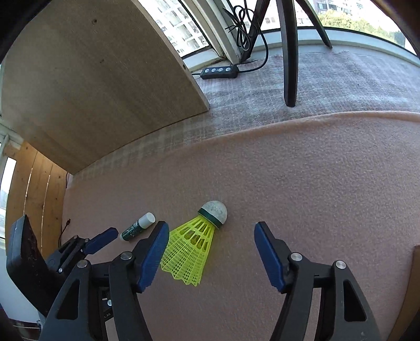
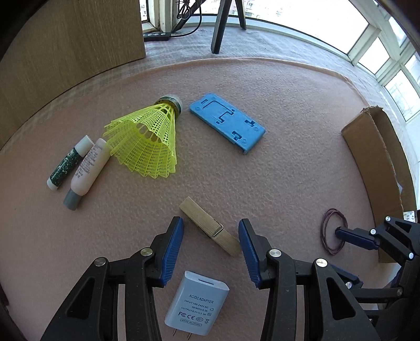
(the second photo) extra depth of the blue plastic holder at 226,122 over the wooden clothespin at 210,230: 4 cm
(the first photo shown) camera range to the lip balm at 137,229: 20 cm
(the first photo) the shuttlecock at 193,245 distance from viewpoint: 13 cm
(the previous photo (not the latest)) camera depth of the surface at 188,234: 14 cm
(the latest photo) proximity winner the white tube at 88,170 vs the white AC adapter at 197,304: the white AC adapter
